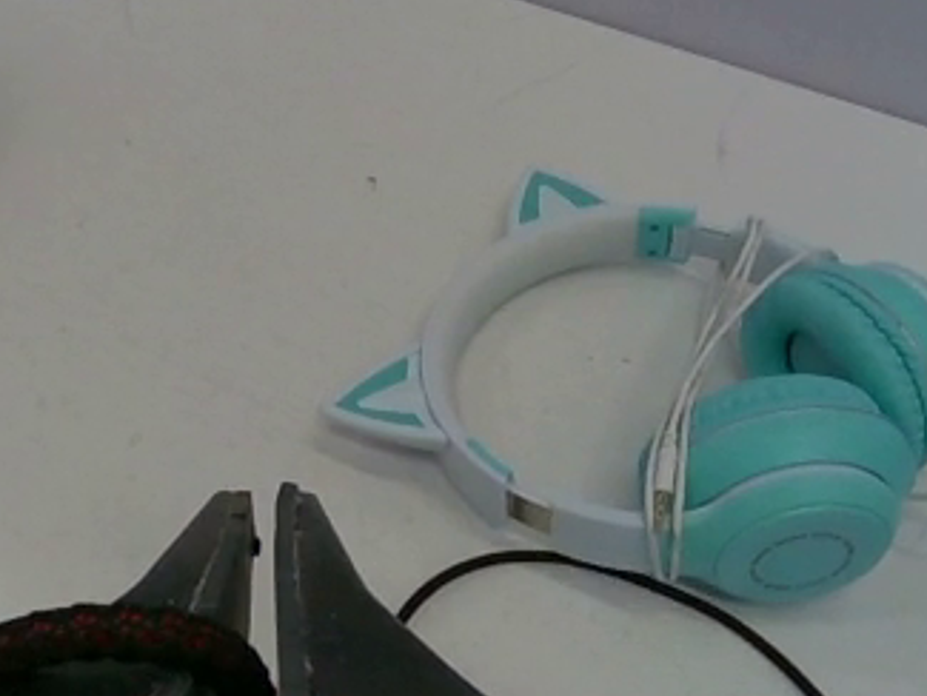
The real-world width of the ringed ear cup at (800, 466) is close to 7.0 centimetres.
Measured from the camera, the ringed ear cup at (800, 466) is 36.0 centimetres away.
